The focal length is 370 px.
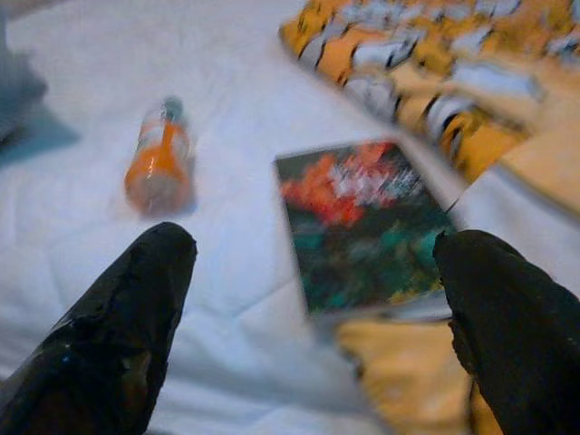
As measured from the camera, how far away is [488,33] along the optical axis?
623mm

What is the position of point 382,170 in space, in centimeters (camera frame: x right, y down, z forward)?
(8.8, -4.1, 34.9)

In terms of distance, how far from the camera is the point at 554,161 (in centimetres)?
28.1

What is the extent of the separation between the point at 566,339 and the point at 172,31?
89.0 centimetres

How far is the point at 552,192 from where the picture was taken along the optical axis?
0.869 ft

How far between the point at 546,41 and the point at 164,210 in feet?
2.161

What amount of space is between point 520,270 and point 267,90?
0.514 m

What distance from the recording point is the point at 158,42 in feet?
2.434

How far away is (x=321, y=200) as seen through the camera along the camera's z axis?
33.2cm

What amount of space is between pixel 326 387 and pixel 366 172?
19.1cm

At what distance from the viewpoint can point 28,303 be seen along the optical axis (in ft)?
1.034

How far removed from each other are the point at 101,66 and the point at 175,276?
69.5cm

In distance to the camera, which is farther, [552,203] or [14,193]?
[14,193]

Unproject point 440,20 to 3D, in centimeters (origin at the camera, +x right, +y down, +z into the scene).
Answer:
(30.0, -38.4, 72.9)

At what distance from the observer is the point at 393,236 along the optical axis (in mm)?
283

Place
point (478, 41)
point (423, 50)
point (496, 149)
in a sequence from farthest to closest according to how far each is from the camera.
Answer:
point (478, 41)
point (423, 50)
point (496, 149)

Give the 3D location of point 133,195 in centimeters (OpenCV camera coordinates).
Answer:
(-13.8, -1.6, 32.7)

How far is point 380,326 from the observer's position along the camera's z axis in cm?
23.5

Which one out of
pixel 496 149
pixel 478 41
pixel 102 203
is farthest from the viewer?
pixel 478 41

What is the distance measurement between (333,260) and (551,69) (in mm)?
423

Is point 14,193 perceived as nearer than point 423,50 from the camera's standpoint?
Yes

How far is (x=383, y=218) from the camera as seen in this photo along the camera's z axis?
0.299 meters
